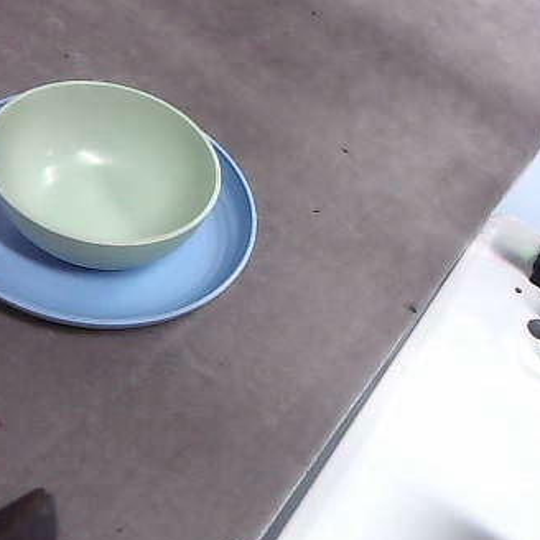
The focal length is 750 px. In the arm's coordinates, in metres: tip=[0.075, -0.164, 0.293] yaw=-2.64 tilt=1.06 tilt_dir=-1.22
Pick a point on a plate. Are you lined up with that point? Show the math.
Plate: at (185, 267)
Spot straight below the gripper: below the picture
Offset right in the picture ≈ -0.033 m
Offset up in the picture ≈ 0.286 m
Picture right, in the arm's axes = (cos(yaw), sin(yaw)) = (cos(-2.64), sin(-2.64)) = (-0.877, -0.481)
Picture up, in the arm's axes = (-sin(yaw), cos(yaw)) = (0.481, -0.877)
Move = offset right · picture right + offset up · picture up = -0.033 · (-0.877, -0.481) + 0.286 · (0.481, -0.877) = (0.167, -0.235) m
New position = tip + move = (0.075, -0.164) + (0.167, -0.235) = (0.242, -0.399) m
Distance to move = √(0.167² + (-0.235)²) = 0.288 m
Lined up (within 0.02 m)? 0.288 ≥ 0.02, so no
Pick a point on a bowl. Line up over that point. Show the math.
Bowl: at (101, 168)
Spot straight below the gripper: below the picture
Offset right in the picture ≈ -0.097 m
Offset up in the picture ≈ 0.351 m
Picture right, in the arm's axes = (cos(yaw), sin(yaw)) = (cos(-2.64), sin(-2.64)) = (-0.877, -0.481)
Picture up, in the arm's axes = (-sin(yaw), cos(yaw)) = (0.481, -0.877)
Move = offset right · picture right + offset up · picture up = -0.097 · (-0.877, -0.481) + 0.351 · (0.481, -0.877) = (0.254, -0.261) m
New position = tip + move = (0.075, -0.164) + (0.254, -0.261) = (0.329, -0.425) m
Distance to move = √(0.254² + (-0.261)²) = 0.364 m
Already lined up (within 0.02 m)? 0.364 ≥ 0.02, so no
